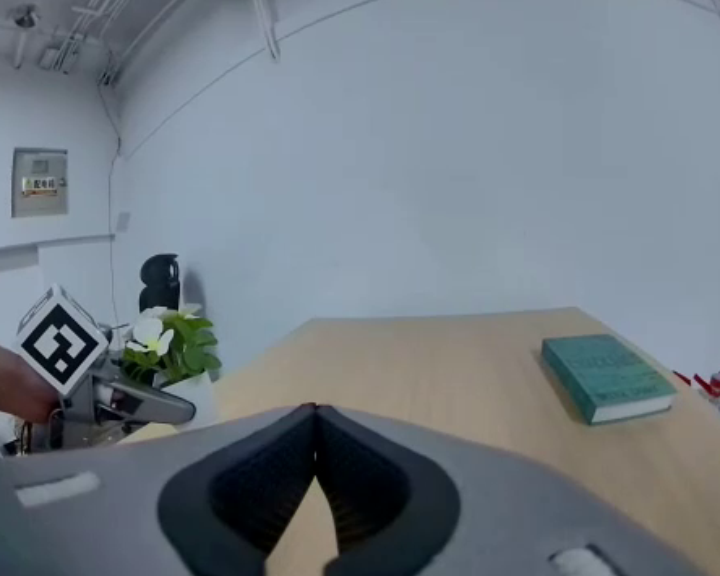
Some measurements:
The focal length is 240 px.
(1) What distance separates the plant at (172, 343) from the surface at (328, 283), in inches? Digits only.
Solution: 31
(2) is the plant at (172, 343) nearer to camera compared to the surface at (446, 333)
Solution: yep
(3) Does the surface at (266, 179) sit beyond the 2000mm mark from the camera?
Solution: nope
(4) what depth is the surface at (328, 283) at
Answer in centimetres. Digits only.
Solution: 100
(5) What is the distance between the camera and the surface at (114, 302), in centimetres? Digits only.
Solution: 136
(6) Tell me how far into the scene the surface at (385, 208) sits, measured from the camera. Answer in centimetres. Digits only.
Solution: 88
